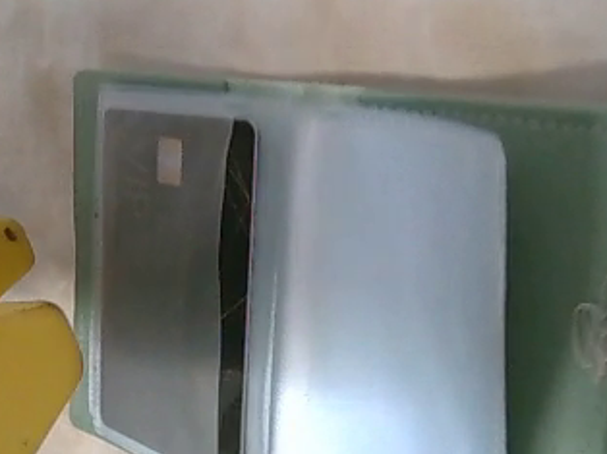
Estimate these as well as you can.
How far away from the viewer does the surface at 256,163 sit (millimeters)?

164 mm

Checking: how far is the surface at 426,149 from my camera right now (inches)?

5.1 in

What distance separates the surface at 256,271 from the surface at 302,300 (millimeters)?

16 mm

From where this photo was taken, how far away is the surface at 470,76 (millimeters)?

135 mm

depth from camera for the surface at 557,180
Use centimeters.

12.2 cm

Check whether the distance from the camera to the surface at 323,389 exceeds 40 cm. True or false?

False

